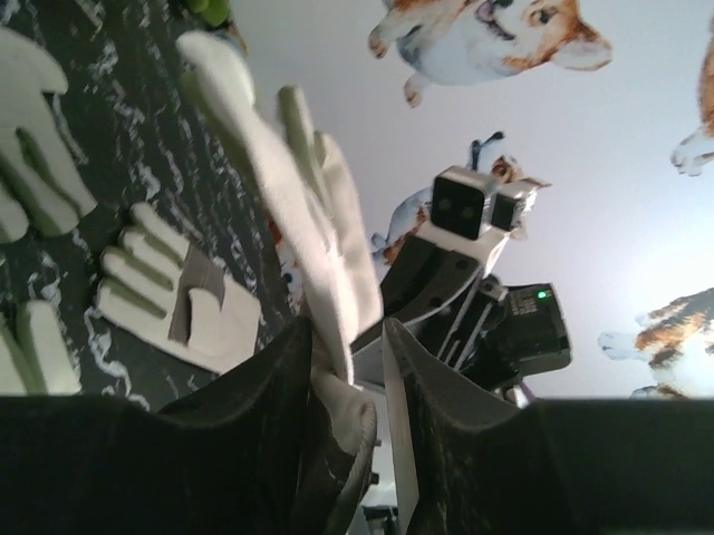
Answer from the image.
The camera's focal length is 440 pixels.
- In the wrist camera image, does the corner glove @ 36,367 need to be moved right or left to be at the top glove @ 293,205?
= right
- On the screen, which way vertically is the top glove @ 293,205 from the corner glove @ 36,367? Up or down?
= up
